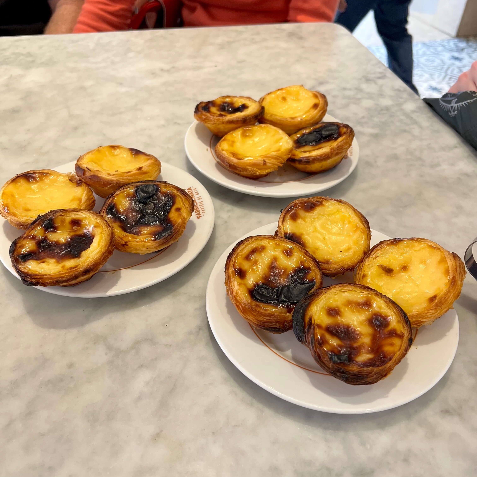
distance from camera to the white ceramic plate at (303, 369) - 41 centimeters
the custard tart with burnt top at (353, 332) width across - 8 centimeters
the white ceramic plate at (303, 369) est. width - 16 centimeters
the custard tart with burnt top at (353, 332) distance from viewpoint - 40 centimeters
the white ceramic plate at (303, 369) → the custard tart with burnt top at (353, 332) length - 5 centimeters
